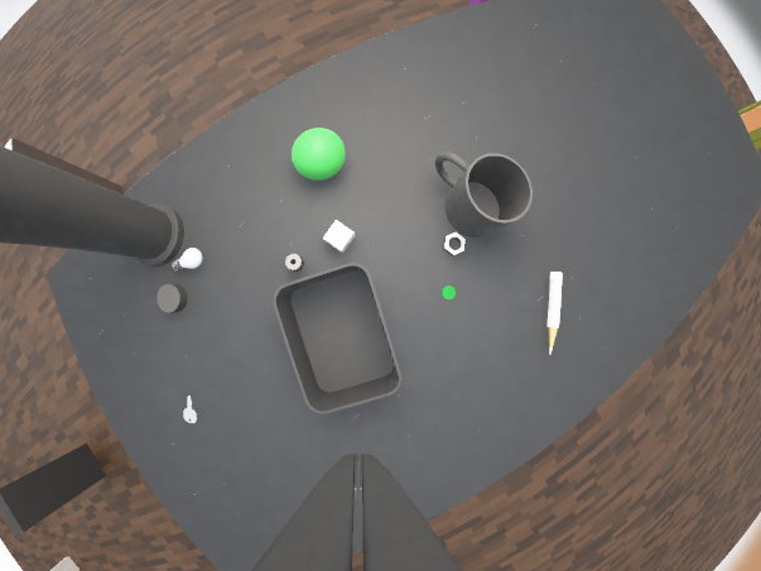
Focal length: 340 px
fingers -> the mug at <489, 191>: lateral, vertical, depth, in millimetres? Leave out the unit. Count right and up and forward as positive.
(174, 211, 294)

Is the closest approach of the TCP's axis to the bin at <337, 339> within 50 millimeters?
Yes.

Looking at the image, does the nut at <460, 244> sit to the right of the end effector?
Yes.

